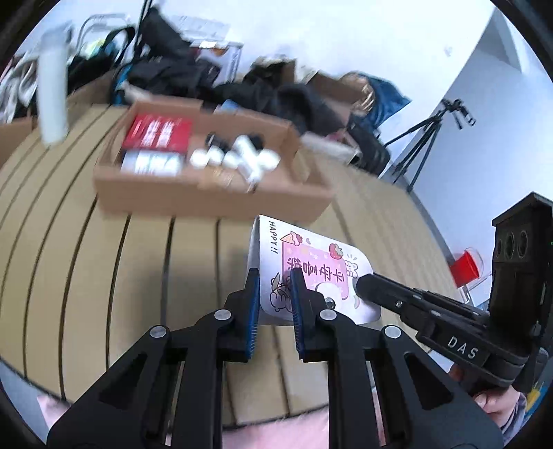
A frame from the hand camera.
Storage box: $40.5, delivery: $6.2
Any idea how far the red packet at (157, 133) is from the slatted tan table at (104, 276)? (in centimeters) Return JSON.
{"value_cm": 22.9}
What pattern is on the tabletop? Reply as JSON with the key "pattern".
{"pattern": "stripes"}
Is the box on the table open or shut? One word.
Open
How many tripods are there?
Just one
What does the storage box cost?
It costs $40.5
